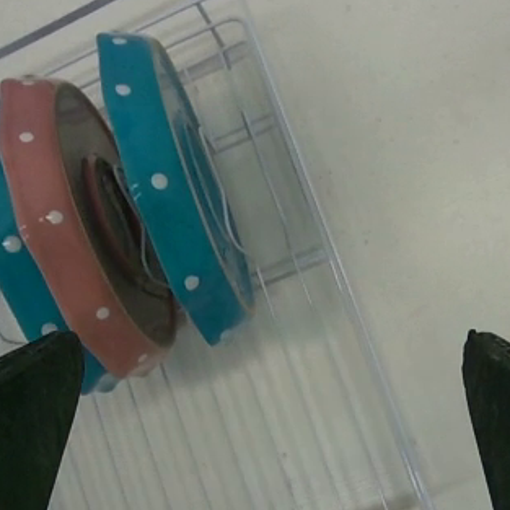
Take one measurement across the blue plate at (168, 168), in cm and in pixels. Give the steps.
True span: about 16.2 cm
Edge pixels: (121, 32), (226, 334)
Span in the image = sqrt((226 - 121)^2 + (334 - 32)^2) = 320 px
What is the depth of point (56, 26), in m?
0.522
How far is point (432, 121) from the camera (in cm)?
45.0
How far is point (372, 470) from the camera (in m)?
0.440
